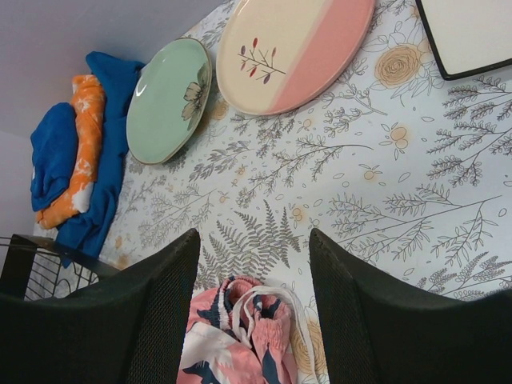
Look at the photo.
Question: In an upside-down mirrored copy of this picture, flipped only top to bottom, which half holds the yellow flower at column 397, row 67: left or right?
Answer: Right.

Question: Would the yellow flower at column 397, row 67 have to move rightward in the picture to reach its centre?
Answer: No.

